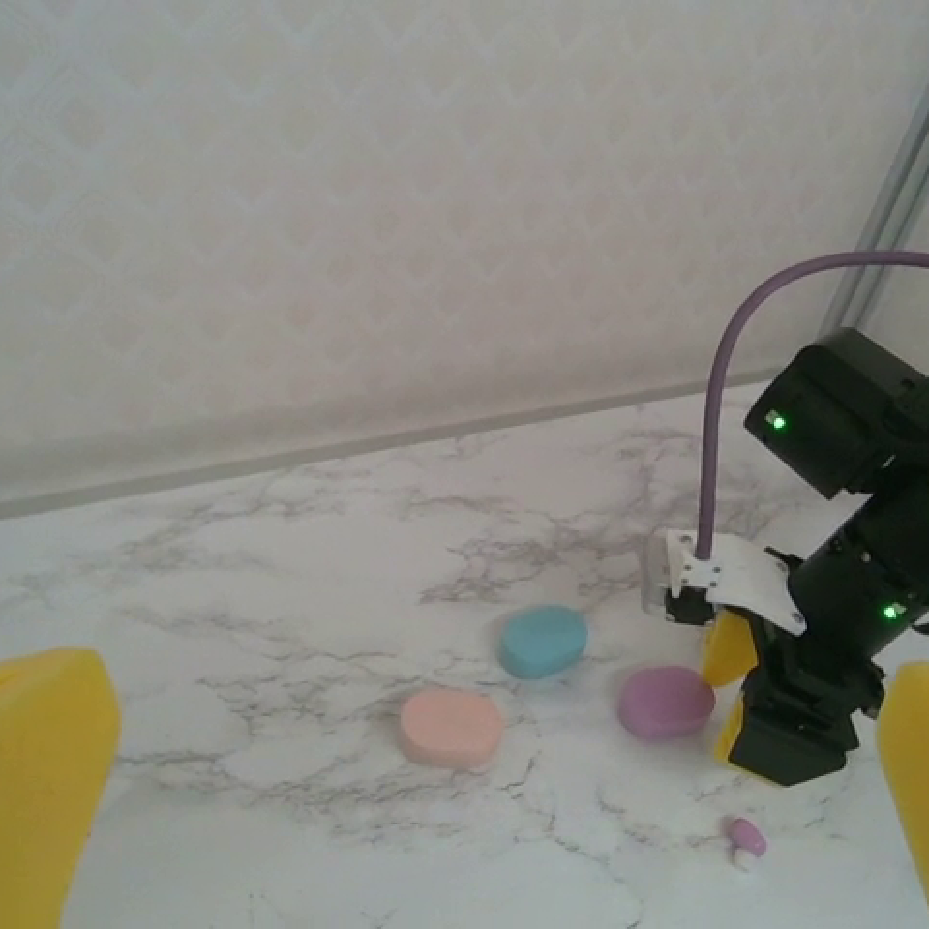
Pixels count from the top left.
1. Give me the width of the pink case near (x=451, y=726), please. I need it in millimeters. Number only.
60
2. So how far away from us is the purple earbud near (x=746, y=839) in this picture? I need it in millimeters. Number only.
412
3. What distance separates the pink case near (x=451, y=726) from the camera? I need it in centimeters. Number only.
43.1
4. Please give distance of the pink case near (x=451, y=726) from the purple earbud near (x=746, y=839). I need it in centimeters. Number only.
17.3
